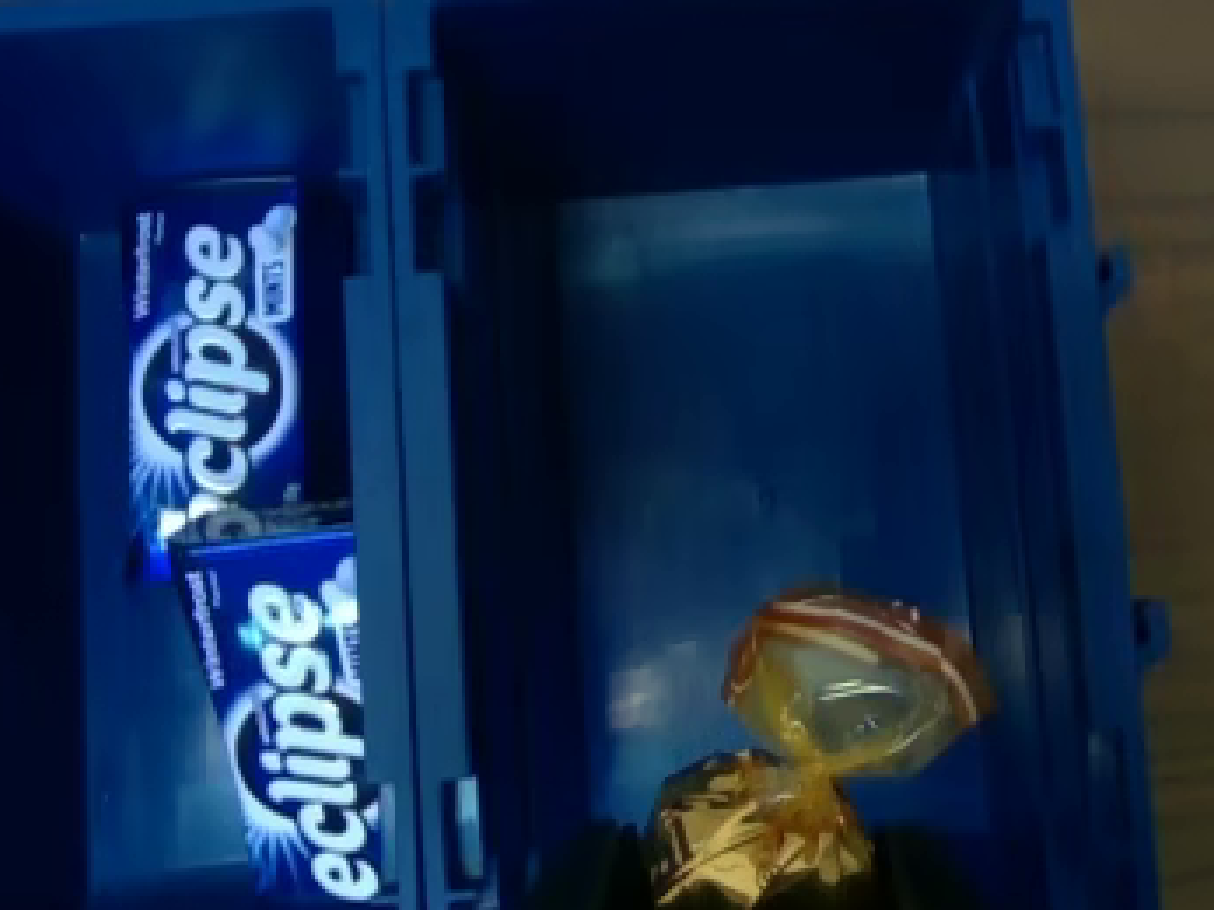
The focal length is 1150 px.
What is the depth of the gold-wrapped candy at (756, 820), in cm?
9.0
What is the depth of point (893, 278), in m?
0.243
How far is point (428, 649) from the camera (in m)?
0.155
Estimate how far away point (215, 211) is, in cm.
21.7
